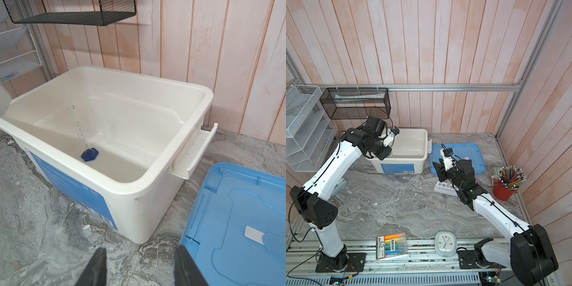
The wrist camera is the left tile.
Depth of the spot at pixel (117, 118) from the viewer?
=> Estimated at 48.4 centimetres.
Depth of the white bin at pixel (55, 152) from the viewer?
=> Estimated at 24.2 centimetres.
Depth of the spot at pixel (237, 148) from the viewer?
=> Estimated at 46.3 centimetres.
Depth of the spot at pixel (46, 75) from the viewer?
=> Estimated at 76.8 centimetres.
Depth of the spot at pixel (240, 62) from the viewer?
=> Estimated at 42.1 centimetres.
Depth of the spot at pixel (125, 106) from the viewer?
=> Estimated at 44.7 centimetres.
